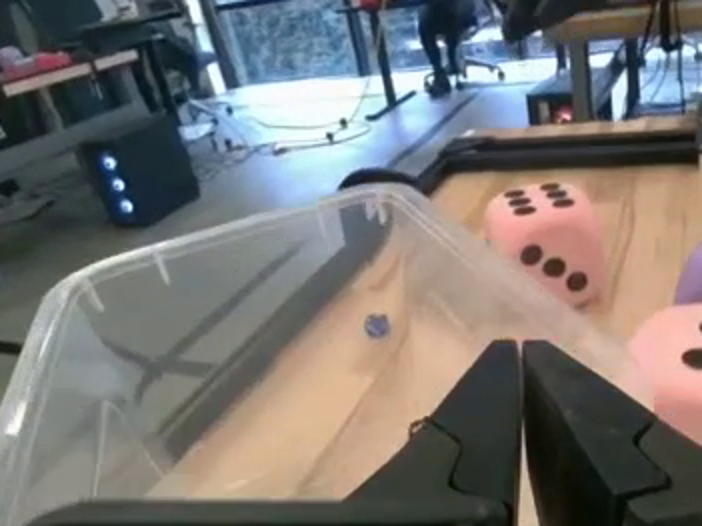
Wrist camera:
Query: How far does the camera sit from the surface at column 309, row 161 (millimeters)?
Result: 4115 millimeters
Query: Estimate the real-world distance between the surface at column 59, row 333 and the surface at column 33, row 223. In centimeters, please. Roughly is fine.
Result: 434 centimeters
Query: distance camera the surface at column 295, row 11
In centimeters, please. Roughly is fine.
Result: 539 centimeters
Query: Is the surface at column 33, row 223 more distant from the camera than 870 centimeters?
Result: nope
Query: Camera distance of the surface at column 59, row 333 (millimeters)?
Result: 306 millimeters
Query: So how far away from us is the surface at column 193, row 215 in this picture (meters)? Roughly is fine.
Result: 3.66 meters
